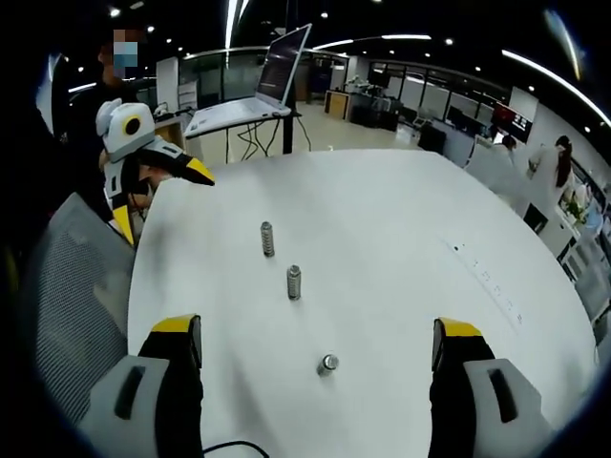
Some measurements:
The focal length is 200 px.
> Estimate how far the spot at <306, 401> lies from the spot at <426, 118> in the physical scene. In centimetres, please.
~584.2 cm
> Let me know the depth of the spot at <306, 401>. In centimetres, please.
~15.5 cm
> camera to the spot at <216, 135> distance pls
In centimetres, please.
~307.8 cm
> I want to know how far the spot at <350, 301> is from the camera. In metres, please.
~0.252 m
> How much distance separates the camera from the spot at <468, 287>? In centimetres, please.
~26.9 cm
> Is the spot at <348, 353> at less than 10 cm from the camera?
no
